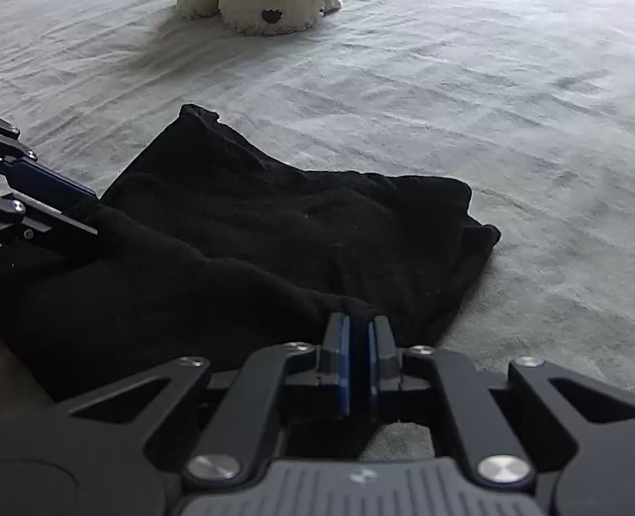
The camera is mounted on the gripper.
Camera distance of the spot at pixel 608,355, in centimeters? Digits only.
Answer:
19.5
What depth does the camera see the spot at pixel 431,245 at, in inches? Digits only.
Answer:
8.6
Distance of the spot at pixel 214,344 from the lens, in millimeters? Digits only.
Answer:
168
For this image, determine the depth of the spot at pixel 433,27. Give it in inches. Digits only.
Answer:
20.1
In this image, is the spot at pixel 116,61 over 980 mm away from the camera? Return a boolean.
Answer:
False
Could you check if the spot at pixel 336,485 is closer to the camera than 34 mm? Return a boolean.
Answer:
False
